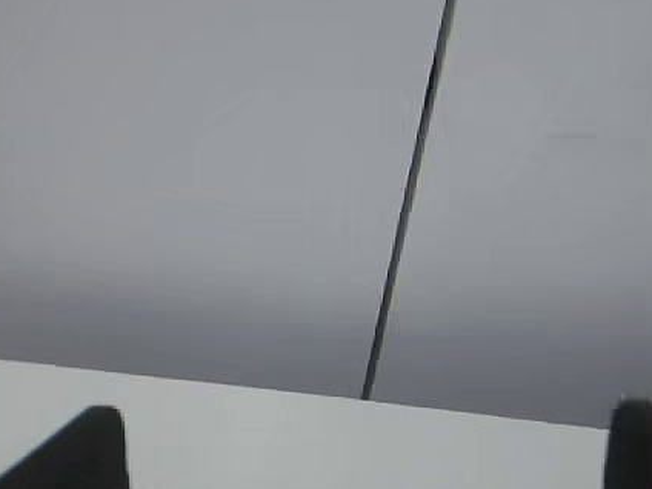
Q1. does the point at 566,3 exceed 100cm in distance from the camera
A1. No

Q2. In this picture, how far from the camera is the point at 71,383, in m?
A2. Along the camera's viewing axis, the point at 71,383 is 0.574m out.

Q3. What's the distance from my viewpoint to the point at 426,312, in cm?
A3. The distance from the camera to the point at 426,312 is 63.3cm.

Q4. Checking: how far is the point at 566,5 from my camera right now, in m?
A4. The point at 566,5 has a depth from the camera of 0.522m.

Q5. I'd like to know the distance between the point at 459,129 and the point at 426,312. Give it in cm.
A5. The direct distance between the point at 459,129 and the point at 426,312 works out to 16.0cm.

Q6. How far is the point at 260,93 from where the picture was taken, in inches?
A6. Measured from the camera, the point at 260,93 is 21.8in away.

